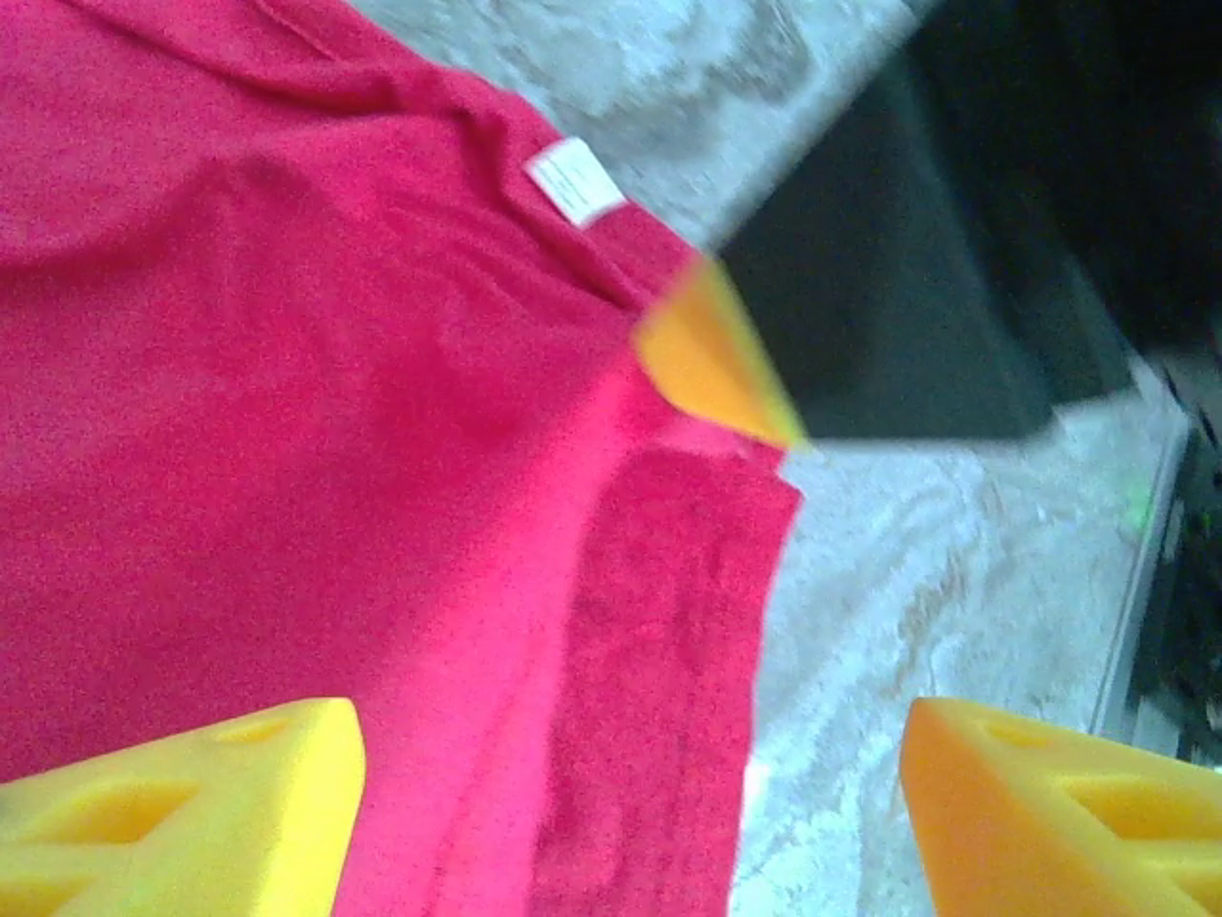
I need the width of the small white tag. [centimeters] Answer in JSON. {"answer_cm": 3.3}
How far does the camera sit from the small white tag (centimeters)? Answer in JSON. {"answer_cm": 28.4}
